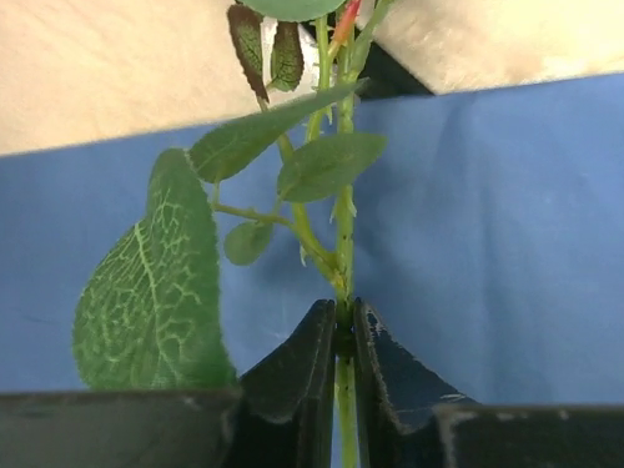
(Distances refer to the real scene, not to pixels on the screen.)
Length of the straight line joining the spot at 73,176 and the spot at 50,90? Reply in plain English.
It's about 34 millimetres.
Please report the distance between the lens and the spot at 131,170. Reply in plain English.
193 millimetres.
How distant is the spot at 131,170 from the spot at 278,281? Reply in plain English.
~71 millimetres
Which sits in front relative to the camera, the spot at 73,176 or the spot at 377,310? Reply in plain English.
Going with the spot at 377,310.
